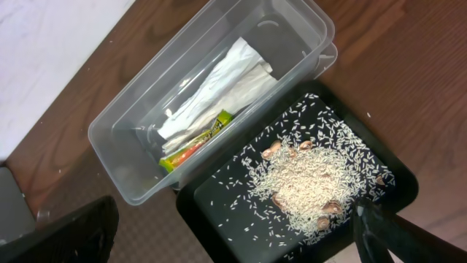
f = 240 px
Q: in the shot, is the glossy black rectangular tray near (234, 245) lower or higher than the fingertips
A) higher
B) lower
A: B)
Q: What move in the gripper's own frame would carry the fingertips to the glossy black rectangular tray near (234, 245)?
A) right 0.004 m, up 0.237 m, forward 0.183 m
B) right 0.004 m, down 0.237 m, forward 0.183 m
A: B)
